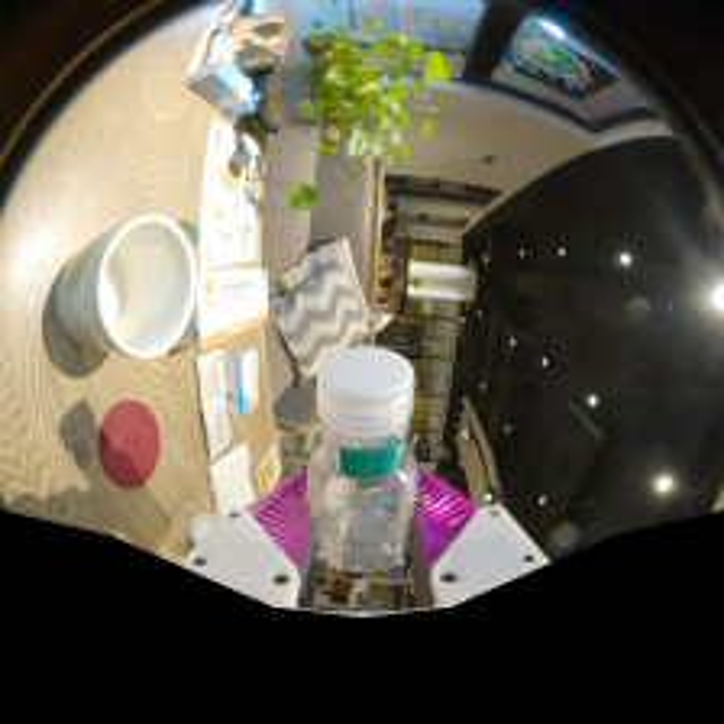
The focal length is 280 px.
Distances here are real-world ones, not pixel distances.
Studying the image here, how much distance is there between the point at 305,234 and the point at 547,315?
10.427ft

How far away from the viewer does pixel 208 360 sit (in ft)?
1.082

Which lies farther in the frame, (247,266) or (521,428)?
(521,428)

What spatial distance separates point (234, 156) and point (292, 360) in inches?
37.68

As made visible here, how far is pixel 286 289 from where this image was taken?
3.460ft

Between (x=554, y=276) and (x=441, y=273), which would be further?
(x=441, y=273)

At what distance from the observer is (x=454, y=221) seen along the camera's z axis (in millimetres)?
5187

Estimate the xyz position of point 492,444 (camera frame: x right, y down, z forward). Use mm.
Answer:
(2234, 1427, 4332)

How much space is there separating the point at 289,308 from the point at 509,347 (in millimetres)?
3975

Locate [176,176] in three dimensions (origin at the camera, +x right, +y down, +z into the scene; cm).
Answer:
(-19.9, -19.7, 19.7)

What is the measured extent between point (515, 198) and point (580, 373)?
8.097 feet

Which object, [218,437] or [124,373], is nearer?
[124,373]

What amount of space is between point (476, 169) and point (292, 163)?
242.7 cm

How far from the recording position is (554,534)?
198.9 centimetres

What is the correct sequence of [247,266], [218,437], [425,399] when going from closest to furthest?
[218,437] < [247,266] < [425,399]

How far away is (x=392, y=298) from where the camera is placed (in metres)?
2.752

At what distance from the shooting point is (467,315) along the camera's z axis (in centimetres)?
556.7

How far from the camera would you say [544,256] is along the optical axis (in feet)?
9.556

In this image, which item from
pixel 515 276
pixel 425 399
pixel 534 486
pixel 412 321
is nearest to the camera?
pixel 534 486

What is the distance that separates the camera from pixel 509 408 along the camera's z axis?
389.2 centimetres

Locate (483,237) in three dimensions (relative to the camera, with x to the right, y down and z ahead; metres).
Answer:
(2.353, -2.407, 4.778)

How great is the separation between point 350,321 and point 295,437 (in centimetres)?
208.2

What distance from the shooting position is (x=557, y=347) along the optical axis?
276.9 cm
